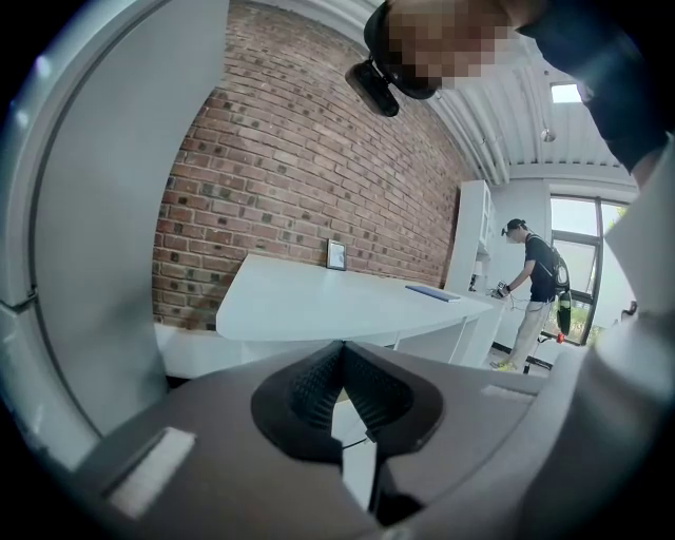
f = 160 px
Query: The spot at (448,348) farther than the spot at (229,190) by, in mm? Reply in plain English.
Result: By about 85 mm.
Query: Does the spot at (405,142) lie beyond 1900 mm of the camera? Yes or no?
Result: no
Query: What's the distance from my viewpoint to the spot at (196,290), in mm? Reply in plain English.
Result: It's 517 mm away.
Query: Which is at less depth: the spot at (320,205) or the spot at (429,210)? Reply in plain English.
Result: The spot at (320,205) is closer.
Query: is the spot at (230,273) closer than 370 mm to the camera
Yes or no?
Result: no
